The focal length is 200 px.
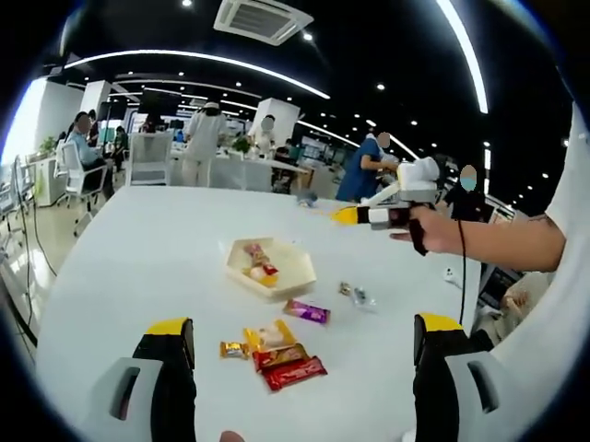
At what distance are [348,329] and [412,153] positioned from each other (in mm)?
6576

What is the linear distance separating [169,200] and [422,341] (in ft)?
2.811

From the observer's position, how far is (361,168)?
63.39 inches

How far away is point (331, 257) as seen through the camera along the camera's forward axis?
1.965ft

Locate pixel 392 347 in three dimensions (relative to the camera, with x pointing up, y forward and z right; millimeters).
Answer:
(-236, 301, 182)

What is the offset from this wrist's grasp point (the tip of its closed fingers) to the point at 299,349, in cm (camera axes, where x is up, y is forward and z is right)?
(-13.8, 13.7, 0.1)

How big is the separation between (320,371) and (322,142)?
19.963 feet

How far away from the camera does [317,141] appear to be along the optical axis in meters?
5.588

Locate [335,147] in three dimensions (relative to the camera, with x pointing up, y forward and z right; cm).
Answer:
(243.7, 553.1, 107.1)

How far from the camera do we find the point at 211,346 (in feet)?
0.752

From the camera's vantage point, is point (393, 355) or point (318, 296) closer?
point (393, 355)

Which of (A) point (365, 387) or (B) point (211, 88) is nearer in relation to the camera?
(A) point (365, 387)

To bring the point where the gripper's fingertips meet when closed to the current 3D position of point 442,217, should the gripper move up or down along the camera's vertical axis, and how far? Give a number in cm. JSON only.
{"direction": "up", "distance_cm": 6.7}

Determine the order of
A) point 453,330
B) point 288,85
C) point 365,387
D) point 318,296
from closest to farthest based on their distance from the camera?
1. point 453,330
2. point 365,387
3. point 318,296
4. point 288,85

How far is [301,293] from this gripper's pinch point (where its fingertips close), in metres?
0.300

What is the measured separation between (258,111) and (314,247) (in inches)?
247.30

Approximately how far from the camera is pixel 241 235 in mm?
577

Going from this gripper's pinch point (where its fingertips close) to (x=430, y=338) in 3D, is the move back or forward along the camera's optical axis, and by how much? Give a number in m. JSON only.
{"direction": "back", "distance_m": 0.057}

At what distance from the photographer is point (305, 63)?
9.501 feet

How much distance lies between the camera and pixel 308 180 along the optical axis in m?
4.662

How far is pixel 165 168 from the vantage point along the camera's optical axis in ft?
5.004

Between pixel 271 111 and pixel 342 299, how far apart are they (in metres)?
5.822

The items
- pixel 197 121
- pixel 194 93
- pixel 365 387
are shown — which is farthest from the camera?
pixel 194 93

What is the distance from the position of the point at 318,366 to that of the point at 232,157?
2077 mm

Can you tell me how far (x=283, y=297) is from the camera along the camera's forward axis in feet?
1.246

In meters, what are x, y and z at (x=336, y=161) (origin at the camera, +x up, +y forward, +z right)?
(1.994, 5.574, 1.114)

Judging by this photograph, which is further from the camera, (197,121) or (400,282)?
(197,121)
